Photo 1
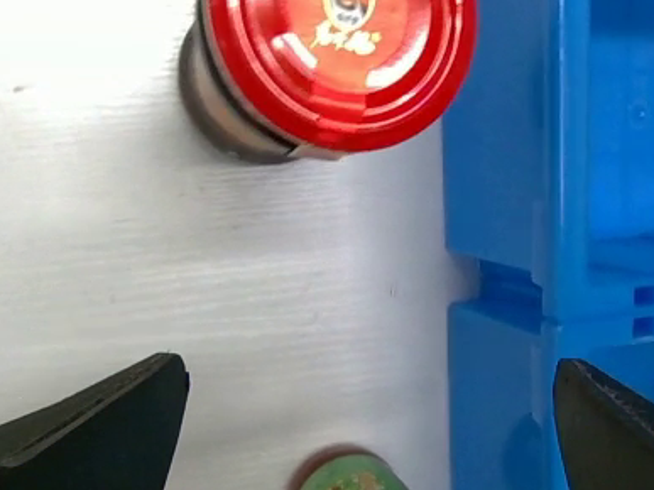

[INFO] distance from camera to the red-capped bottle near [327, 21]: 0.157 m
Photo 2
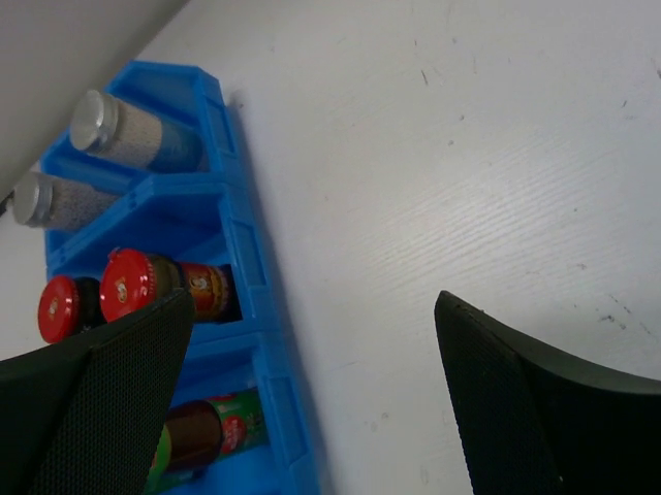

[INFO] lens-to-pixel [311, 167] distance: 0.414 m
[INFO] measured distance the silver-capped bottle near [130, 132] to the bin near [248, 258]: 0.159 m
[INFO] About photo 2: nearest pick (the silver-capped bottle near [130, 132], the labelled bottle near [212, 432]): the labelled bottle
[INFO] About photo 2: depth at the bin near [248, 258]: 0.386 m
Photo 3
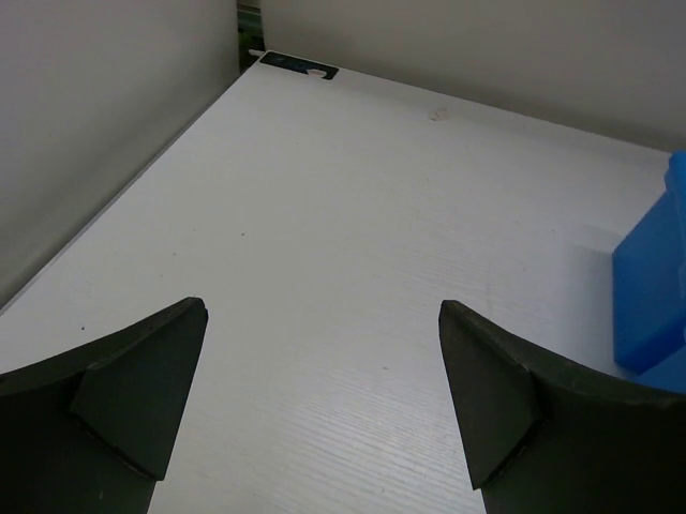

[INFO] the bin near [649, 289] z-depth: 0.324 m
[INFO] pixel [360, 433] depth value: 0.299 m
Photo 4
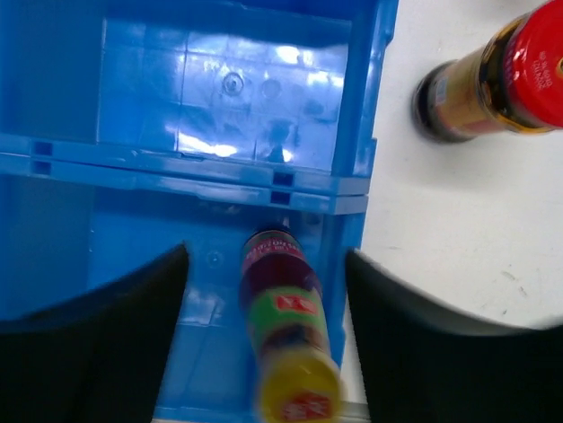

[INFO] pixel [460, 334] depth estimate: 0.060 m
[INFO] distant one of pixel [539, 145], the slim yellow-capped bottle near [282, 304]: pixel [539, 145]
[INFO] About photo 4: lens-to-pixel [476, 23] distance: 0.299 m
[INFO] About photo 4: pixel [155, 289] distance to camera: 0.105 m
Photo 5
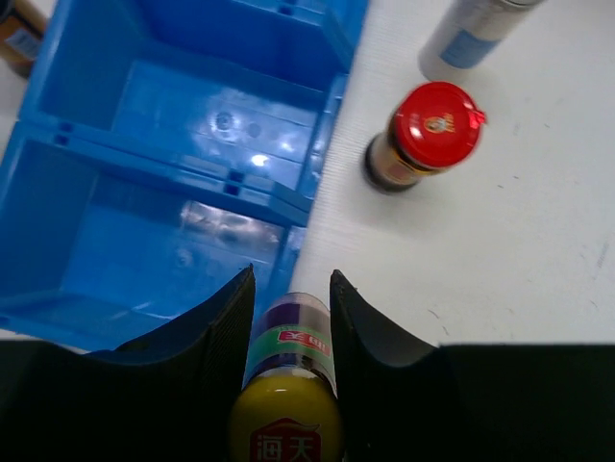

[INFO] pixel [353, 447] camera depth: 0.078 m
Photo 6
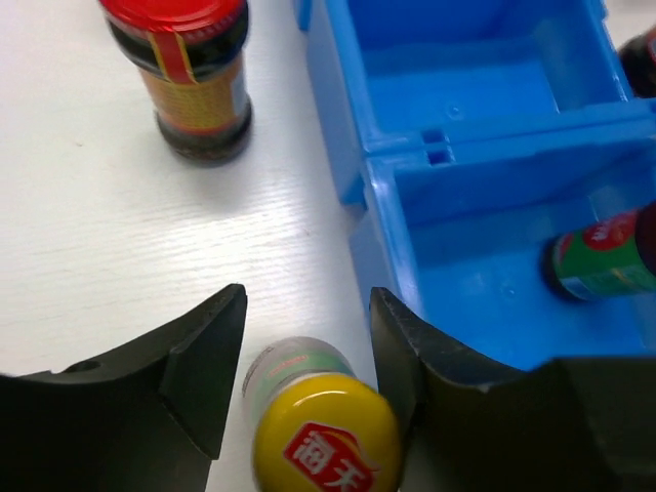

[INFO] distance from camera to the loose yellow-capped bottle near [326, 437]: 0.082 m
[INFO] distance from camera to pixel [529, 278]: 0.304 m
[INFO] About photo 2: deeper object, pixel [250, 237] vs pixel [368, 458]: pixel [250, 237]
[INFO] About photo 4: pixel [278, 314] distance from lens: 0.150 m
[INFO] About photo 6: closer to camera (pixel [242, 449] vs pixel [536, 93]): pixel [242, 449]
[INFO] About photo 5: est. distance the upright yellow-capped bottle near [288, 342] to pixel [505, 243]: 0.375 m
